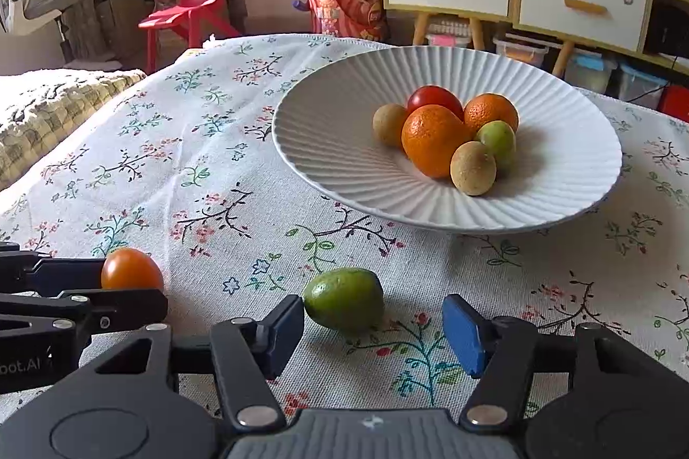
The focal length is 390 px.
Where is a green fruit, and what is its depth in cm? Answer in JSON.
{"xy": [344, 299], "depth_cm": 14.5}
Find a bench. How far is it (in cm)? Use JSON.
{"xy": [114, 181], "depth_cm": 24.4}
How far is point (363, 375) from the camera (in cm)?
14.2
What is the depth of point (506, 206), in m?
0.175
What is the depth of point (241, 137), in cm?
26.9
